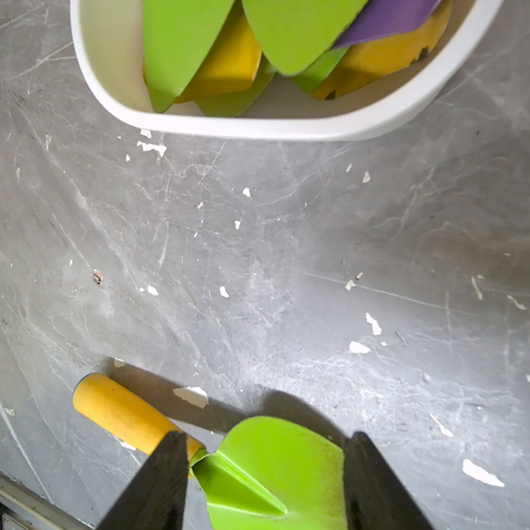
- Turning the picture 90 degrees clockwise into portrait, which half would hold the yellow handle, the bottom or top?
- Top
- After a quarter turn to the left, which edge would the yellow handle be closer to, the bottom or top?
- Bottom
